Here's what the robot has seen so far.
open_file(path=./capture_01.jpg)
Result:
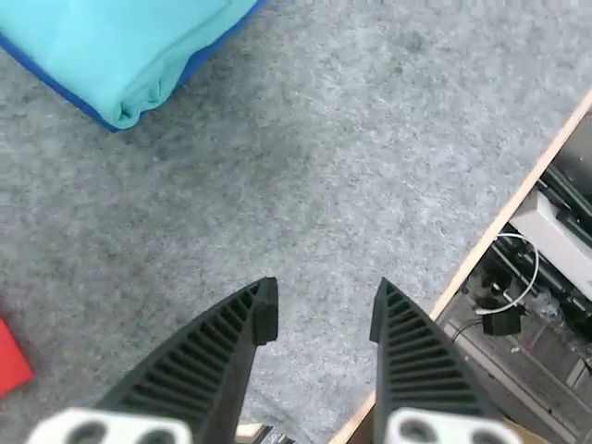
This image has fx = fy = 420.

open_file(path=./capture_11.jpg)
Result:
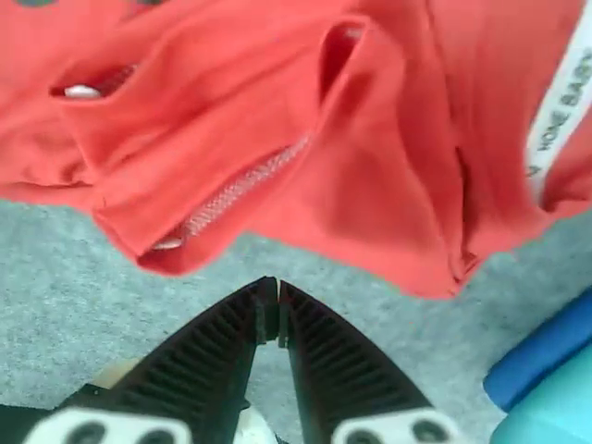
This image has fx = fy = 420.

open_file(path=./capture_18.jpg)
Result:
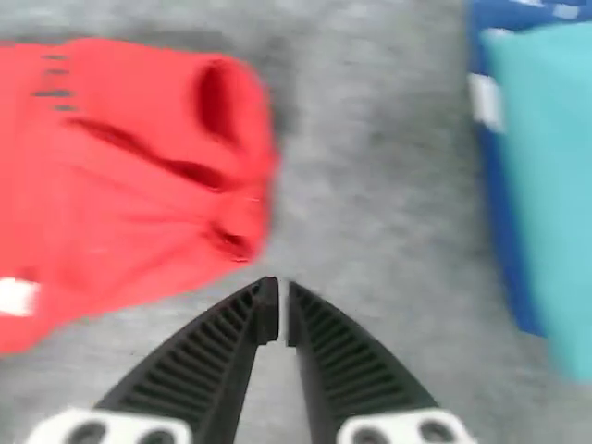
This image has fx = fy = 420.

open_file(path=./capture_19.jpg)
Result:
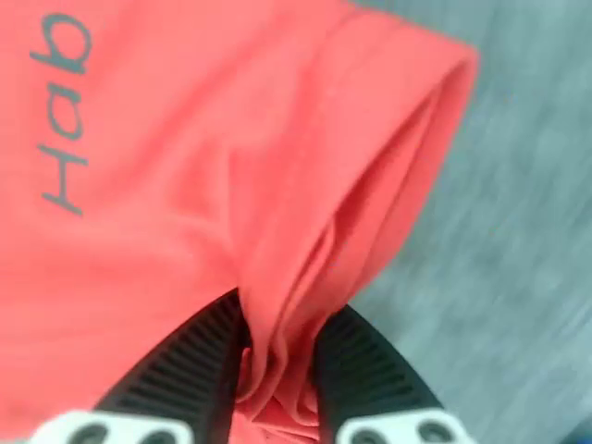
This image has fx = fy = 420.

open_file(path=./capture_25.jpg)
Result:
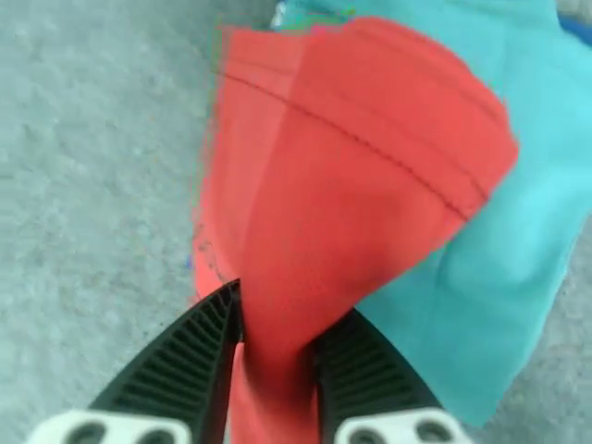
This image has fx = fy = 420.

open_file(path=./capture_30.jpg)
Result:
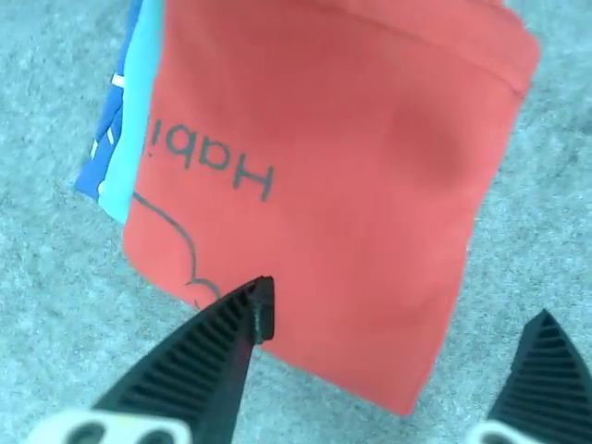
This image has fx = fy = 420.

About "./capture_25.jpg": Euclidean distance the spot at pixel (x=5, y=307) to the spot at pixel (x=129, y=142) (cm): 15
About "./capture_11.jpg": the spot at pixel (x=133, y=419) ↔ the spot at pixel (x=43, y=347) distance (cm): 22
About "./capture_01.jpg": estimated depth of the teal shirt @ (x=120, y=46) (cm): 16
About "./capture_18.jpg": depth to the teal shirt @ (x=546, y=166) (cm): 18
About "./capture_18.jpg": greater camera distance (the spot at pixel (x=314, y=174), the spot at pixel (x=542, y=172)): spot at pixel (x=314, y=174)
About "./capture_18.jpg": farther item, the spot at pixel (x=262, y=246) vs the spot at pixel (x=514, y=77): spot at pixel (x=262, y=246)
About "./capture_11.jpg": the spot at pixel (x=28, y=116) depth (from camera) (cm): 15
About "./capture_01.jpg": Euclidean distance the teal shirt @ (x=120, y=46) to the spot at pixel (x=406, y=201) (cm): 15
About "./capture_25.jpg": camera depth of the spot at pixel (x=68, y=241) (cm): 26
